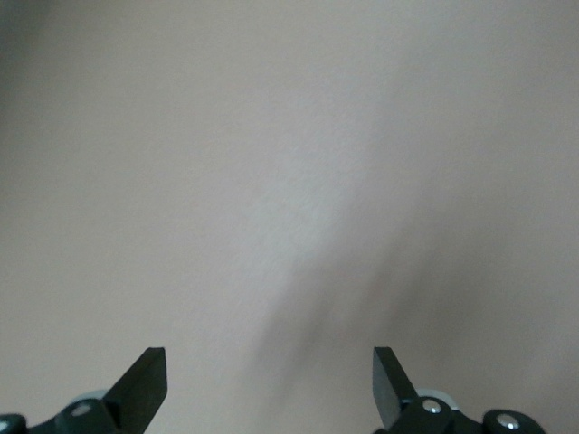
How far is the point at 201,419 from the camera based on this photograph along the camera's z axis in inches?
11.51

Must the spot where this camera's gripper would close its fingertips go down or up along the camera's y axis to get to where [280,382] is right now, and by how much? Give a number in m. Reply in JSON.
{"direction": "down", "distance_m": 0.069}

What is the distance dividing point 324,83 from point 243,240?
5.74 inches

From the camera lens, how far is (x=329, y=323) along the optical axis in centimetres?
28.1

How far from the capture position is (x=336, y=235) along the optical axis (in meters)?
0.28

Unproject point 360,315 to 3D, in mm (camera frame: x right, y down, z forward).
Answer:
(54, 75, 278)

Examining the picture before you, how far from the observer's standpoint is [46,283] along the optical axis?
316 mm

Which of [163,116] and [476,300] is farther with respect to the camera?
[163,116]

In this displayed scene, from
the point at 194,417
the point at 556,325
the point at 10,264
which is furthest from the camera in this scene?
the point at 10,264

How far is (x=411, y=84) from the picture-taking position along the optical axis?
0.28m

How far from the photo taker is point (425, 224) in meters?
0.27

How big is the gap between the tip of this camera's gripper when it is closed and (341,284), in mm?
127

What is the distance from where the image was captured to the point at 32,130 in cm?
32.3

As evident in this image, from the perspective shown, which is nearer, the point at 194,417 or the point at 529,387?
the point at 529,387

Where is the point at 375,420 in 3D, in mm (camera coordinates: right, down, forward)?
(65, 157, 272)

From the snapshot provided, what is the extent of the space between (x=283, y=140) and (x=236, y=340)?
17.1 centimetres

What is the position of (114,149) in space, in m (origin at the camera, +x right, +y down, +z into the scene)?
(-0.159, -0.064, 0.312)

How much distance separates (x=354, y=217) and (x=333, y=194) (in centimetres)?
2.5

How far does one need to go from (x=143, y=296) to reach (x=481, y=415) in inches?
11.32

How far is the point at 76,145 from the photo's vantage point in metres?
0.32

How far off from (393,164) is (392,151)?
0.01m

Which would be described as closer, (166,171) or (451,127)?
(451,127)

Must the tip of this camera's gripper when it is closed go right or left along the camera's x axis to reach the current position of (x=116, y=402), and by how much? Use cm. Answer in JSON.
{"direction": "left", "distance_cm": 4.7}

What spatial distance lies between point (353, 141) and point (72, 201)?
25.5cm

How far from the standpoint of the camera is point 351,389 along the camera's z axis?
0.905 ft

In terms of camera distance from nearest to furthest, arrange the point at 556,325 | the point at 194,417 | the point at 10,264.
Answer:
1. the point at 556,325
2. the point at 194,417
3. the point at 10,264

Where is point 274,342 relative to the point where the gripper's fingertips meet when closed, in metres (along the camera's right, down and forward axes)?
(-0.004, 0.037, 0.122)
